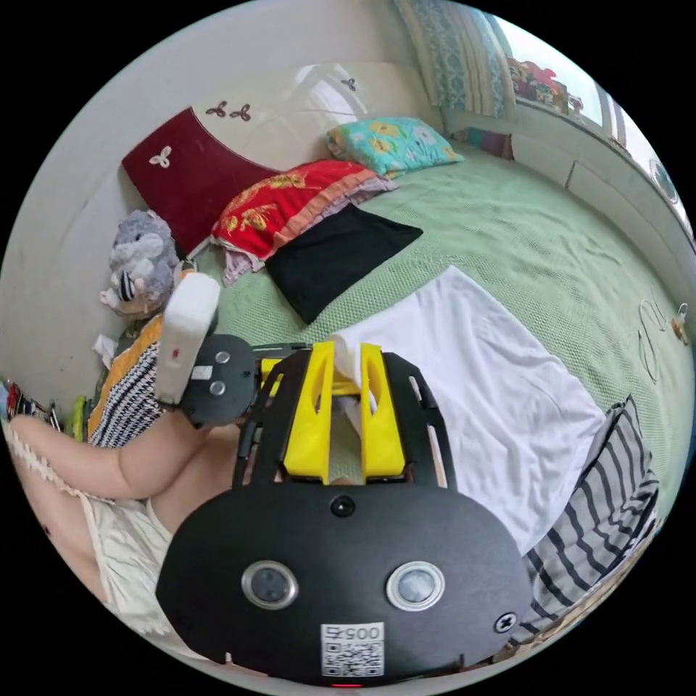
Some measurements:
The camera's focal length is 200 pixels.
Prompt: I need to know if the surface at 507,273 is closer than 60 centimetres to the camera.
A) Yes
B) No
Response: A) Yes

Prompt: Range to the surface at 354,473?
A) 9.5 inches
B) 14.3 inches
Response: A) 9.5 inches

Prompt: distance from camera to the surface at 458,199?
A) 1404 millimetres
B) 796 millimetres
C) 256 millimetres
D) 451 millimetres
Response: D) 451 millimetres

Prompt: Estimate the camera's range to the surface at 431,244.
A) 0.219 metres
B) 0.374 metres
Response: B) 0.374 metres

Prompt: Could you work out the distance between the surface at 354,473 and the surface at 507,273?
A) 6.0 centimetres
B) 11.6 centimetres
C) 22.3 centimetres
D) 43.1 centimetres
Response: D) 43.1 centimetres

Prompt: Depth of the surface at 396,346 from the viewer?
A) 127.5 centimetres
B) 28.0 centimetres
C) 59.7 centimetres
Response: B) 28.0 centimetres

